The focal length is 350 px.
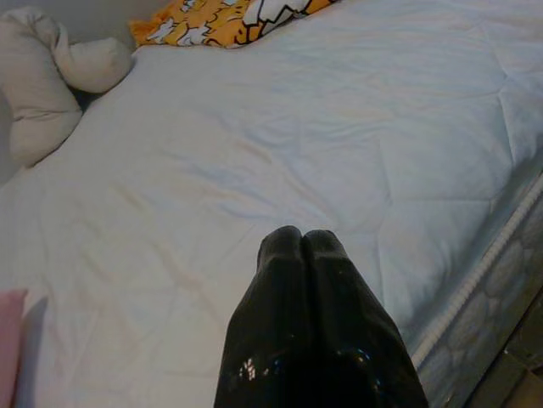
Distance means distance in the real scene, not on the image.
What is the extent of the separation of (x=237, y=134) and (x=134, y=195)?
206 millimetres

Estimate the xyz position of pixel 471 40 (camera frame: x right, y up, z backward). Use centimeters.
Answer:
(22.1, 18.6, -38.5)

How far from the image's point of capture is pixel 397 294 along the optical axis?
29.6 centimetres

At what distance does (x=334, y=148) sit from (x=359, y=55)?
17.0cm

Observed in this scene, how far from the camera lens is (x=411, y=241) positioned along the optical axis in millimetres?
309

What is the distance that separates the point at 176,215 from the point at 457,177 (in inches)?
13.45

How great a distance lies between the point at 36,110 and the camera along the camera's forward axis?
0.955m

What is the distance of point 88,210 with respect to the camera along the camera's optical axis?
626mm

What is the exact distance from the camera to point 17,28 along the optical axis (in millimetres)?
902

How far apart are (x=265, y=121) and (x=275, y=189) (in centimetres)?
14.0

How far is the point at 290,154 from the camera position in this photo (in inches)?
16.54

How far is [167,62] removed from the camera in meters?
0.887

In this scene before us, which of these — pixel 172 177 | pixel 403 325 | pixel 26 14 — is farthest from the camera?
pixel 26 14

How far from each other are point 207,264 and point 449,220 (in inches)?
9.83

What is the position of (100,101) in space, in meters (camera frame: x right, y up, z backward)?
(-0.512, 0.304, -1.004)

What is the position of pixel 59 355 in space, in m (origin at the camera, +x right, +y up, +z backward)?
(-0.264, -0.184, -0.420)

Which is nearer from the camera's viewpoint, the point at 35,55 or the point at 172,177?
the point at 172,177

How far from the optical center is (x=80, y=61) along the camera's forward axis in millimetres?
972

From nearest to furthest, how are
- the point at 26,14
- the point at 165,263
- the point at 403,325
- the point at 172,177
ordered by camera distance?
the point at 403,325 → the point at 165,263 → the point at 172,177 → the point at 26,14

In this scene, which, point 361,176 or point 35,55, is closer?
point 361,176

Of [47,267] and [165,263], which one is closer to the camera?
[165,263]

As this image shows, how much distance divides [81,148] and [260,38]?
0.519 meters

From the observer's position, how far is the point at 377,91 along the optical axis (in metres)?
0.407
